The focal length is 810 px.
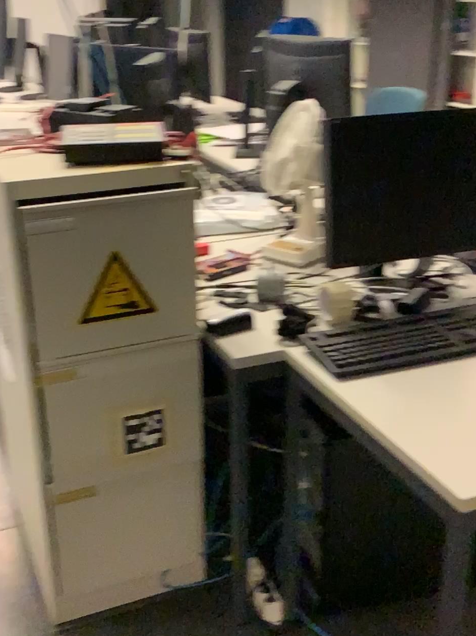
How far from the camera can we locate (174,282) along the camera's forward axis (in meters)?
1.76

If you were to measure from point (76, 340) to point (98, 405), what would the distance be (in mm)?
168

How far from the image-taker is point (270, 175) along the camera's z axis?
221 centimetres

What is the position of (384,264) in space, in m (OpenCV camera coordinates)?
(0.37, -0.14, 2.07)

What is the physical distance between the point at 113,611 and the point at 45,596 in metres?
0.18

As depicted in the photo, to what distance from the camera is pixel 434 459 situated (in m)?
1.36

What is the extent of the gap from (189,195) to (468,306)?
724 millimetres

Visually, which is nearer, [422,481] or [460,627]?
[422,481]

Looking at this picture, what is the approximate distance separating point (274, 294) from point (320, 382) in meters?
0.48

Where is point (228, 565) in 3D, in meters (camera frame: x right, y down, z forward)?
(-0.03, 0.67, 2.19)

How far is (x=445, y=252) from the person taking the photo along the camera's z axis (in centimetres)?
206

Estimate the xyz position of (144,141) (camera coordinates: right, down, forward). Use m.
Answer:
(-0.20, -0.38, 1.74)

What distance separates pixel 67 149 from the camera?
5.61 ft

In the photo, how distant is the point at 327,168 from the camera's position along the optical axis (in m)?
1.90

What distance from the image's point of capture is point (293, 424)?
195cm

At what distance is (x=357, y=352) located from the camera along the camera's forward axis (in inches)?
66.4

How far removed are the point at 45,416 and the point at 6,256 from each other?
0.35 m

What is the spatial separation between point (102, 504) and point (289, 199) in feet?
3.05

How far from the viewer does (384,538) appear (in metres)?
2.04
